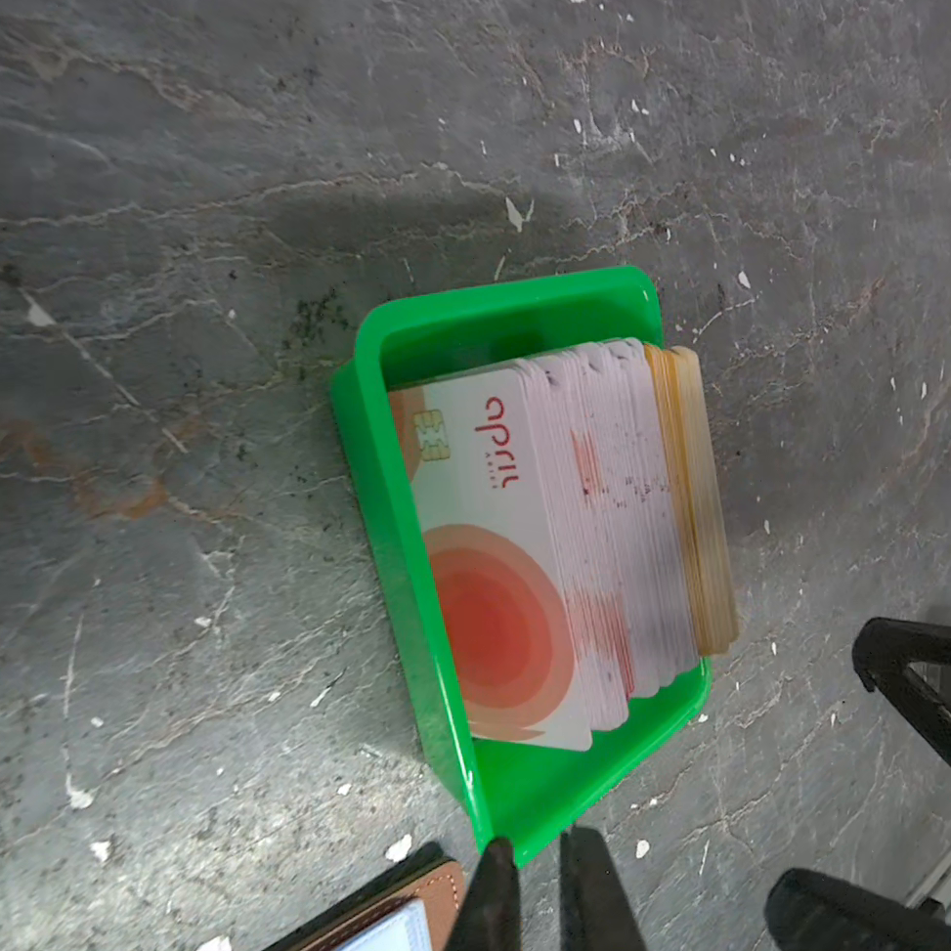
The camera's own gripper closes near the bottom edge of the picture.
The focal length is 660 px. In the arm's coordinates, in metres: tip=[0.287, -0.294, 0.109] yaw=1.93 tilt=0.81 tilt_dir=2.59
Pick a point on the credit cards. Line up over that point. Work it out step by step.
Credit cards: at (523, 577)
Going straight down, the gripper lands at: (293, 714)
Offset right in the picture ≈ 0.039 m
Offset up in the picture ≈ 0.035 m
Picture right, in the arm's axes = (cos(yaw), sin(yaw)) = (cos(1.93), sin(1.93)) = (-0.352, 0.936)
Picture up, in the arm's axes = (-sin(yaw), cos(yaw)) = (-0.936, -0.352)
Move = offset right * picture right + offset up * picture up = 0.039 * (-0.352, 0.936) + 0.035 * (-0.936, -0.352) = (-0.046, 0.024) m
New position = tip + move = (0.287, -0.294) + (-0.046, 0.024) = (0.241, -0.270) m
Distance to move = sqrt((-0.046)^2 + 0.024^2) = 0.052 m
Lined up to begin with (within 0.02 m)? 0.052 >= 0.02, so no
